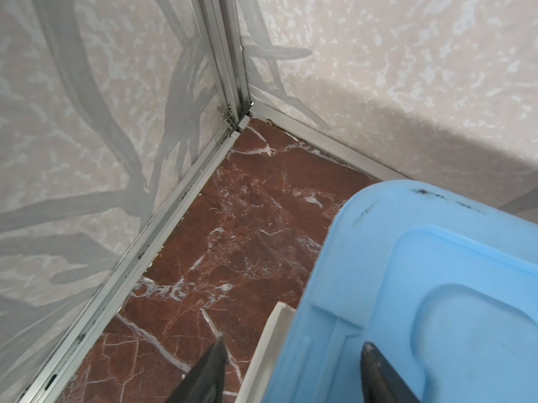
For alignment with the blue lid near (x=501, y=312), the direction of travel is right.
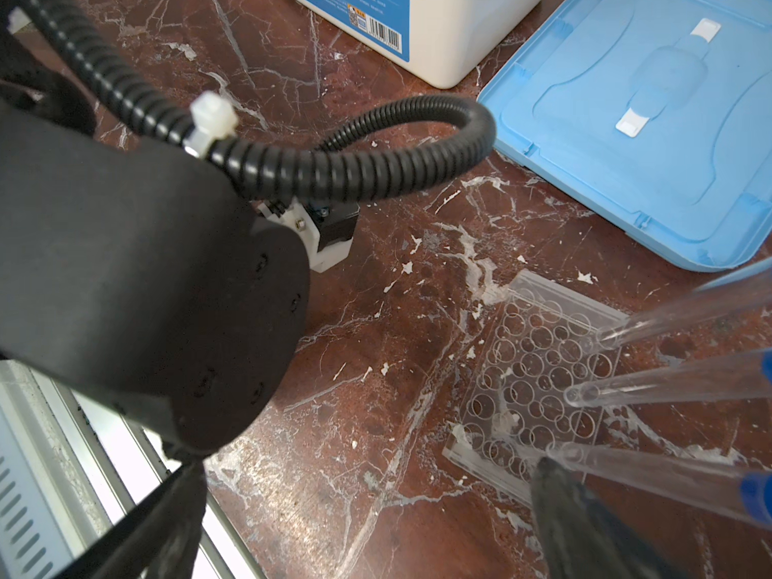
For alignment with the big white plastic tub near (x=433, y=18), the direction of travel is right.
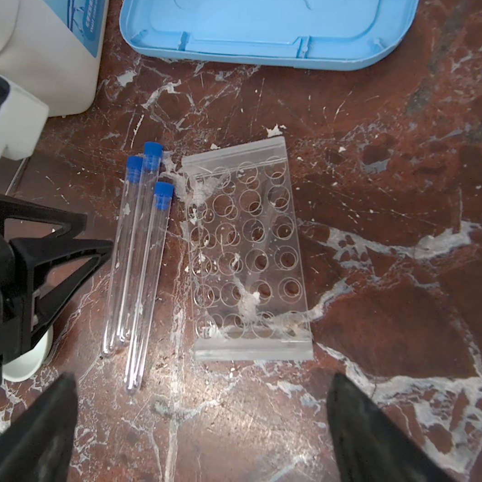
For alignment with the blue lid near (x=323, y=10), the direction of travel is right.
